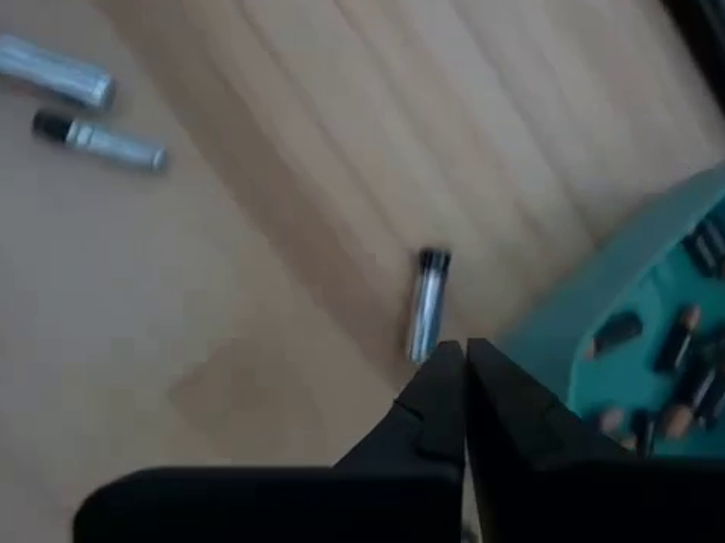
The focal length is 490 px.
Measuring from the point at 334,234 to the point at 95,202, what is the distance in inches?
3.59

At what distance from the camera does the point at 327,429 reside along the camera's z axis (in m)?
0.21

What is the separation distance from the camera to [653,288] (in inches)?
10.03

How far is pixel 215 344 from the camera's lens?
0.20 metres

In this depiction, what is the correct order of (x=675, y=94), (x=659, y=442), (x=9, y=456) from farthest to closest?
(x=675, y=94)
(x=659, y=442)
(x=9, y=456)

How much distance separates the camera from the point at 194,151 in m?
0.20

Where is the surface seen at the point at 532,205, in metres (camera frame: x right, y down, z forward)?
(0.086, -0.033, 0.242)

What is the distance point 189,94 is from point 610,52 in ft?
0.73

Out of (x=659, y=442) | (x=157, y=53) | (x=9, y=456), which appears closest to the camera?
(x=9, y=456)

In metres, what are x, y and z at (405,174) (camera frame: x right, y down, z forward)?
(0.020, -0.045, 0.226)

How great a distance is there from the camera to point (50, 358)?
0.604 ft

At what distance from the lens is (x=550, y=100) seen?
25.1 cm

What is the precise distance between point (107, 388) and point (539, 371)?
0.16 m

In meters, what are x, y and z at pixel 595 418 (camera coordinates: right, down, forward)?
(0.117, 0.074, 0.238)

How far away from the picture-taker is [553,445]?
0.194 ft

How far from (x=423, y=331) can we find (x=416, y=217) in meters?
0.05

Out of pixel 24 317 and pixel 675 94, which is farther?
pixel 675 94

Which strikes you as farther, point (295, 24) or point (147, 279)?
point (295, 24)

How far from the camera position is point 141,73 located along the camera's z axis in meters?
0.20

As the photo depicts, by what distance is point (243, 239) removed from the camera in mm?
205

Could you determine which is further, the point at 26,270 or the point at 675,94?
the point at 675,94

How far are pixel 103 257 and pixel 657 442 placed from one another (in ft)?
0.90

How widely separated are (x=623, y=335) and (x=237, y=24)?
0.764 ft
